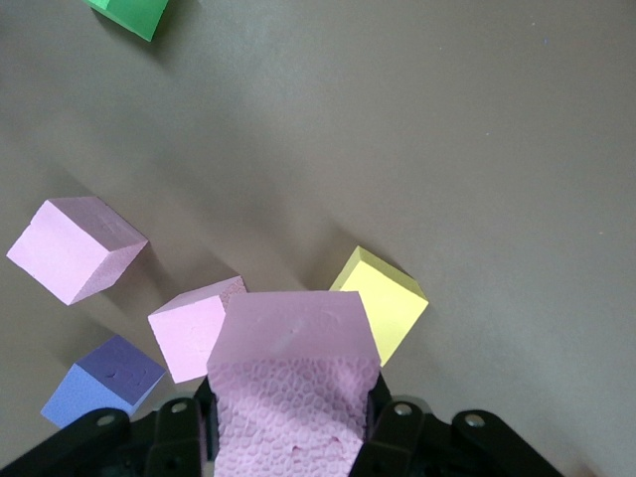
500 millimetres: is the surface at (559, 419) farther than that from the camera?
no
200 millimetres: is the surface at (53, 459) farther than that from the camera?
no
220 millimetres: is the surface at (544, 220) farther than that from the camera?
yes
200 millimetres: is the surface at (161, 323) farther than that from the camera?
yes
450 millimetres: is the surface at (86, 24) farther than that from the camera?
no
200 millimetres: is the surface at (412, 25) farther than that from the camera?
yes
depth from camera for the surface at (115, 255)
312 millimetres
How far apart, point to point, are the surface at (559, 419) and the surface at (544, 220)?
188 millimetres
